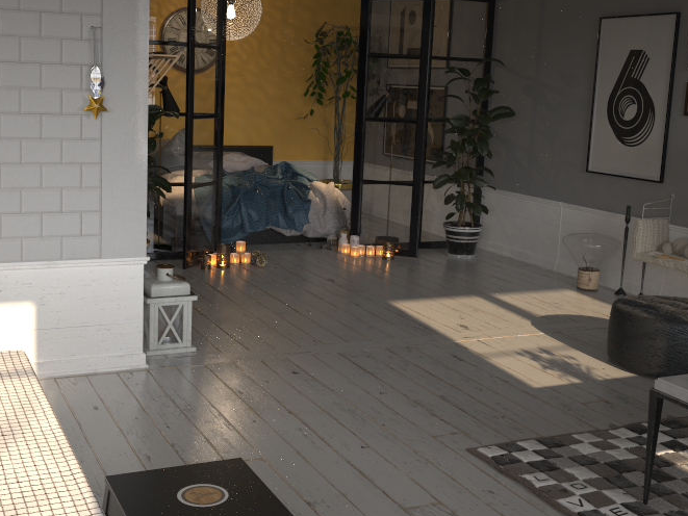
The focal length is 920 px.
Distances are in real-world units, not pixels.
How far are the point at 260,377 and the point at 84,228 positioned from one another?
1.18 m

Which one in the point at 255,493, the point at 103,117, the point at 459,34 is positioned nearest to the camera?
the point at 255,493

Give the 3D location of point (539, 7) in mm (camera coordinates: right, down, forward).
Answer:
(1708, -2190, 8075)

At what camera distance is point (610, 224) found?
743 centimetres

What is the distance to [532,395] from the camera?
15.5ft

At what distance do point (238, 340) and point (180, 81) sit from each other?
2899 millimetres

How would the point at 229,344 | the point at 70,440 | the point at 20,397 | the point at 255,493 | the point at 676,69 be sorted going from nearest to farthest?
the point at 20,397 < the point at 255,493 < the point at 70,440 < the point at 229,344 < the point at 676,69

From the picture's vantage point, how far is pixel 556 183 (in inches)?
315

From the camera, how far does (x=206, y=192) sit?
24.7ft

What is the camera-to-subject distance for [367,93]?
8171 mm

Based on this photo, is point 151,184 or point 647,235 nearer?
point 647,235

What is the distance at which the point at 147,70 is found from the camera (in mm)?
4528

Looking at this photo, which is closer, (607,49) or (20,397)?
(20,397)

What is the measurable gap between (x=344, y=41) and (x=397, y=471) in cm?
716

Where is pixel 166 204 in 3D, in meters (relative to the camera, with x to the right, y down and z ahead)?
(-1.48, -0.45, 7.59)

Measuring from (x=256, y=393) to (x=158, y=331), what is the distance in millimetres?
859

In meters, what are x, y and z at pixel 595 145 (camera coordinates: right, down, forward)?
(2.03, -0.91, 7.50)

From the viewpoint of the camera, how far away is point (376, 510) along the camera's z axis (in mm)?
3373

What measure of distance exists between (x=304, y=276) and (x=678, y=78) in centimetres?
314

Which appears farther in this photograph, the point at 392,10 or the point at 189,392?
the point at 392,10

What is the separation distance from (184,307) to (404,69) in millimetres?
3776

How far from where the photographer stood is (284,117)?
10.8 m

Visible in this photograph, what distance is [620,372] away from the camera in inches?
204
